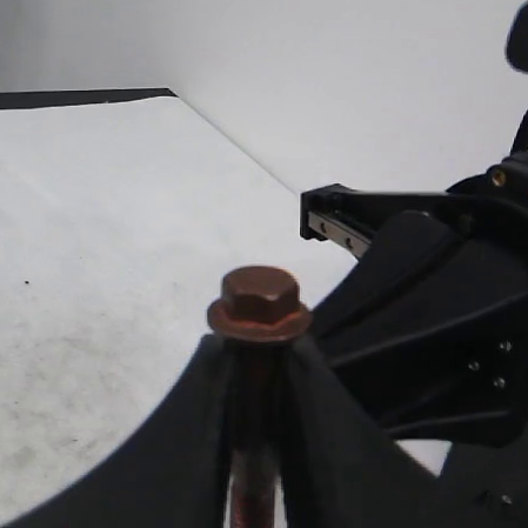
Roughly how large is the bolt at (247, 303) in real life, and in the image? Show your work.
True span ≈ 1.7 cm
Edge pixels: (213, 303), (301, 303)
Span in pixels = 301 - 213 = 88 px
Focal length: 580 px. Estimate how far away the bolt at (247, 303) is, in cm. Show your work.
Depth = focal length × true span / span in pixels = 580 × 1.7 / 88 = 11.2 cm
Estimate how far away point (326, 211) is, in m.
0.224
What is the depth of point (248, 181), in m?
0.828
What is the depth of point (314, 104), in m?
0.800
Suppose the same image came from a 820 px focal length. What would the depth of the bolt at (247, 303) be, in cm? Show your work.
Depth = focal length × true span / span in pixels = 820 × 1.7 / 88 = 15.8 cm
